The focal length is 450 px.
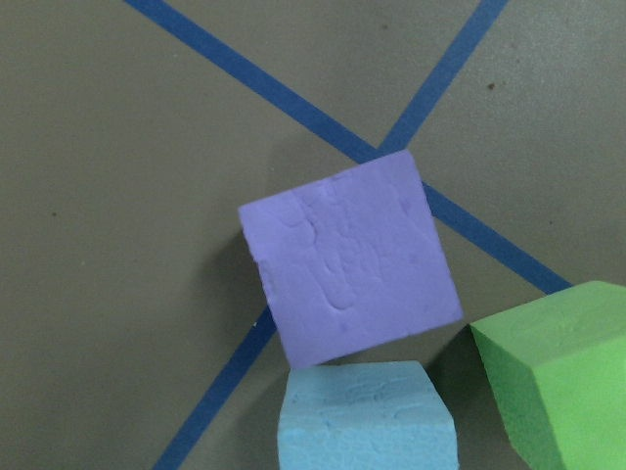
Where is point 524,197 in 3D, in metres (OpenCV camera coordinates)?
(0.095, -0.016, 0.203)

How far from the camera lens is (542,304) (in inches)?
7.73

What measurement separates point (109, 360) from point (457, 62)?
0.210m

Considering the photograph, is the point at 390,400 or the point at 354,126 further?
the point at 354,126

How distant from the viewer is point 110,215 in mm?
208

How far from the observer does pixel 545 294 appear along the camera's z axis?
0.205 metres

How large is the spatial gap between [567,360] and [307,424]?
0.287 feet

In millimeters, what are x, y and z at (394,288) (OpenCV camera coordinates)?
(27, 18, 148)

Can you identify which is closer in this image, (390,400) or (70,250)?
(390,400)

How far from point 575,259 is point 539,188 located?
0.036m

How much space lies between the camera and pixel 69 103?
0.206m

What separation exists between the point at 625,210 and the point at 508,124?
6.5 cm

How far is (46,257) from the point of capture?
0.687 ft

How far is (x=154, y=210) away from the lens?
207 millimetres

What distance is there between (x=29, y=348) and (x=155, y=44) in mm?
152

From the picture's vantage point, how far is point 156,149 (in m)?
0.206

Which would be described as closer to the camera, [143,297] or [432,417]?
[432,417]

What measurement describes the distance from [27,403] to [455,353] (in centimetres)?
20.2

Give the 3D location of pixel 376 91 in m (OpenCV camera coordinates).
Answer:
(0.028, -0.064, 0.203)

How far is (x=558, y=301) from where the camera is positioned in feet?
0.634

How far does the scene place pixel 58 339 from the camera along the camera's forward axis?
0.211 m
